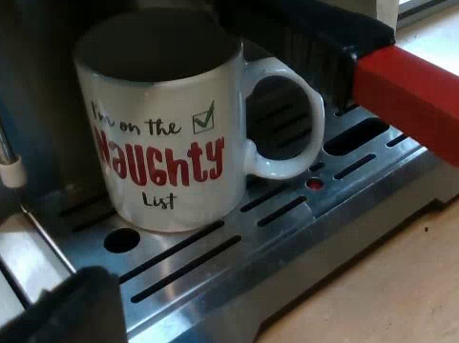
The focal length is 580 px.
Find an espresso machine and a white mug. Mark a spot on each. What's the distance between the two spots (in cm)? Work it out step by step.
Espresso machine: pixel (406, 149), depth ≈ 37.4 cm
White mug: pixel (168, 82), depth ≈ 25.7 cm
Difference across the image ≈ 13.1 cm
Depth difference = 37.4 - 25.7 = 11.7 cm
Straight-line distance = √(difference across the image² + depth difference²) = √(13.1² + 11.7²) = 17.6 cm
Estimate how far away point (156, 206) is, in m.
0.302
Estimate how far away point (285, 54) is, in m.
0.205
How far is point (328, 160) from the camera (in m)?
0.366
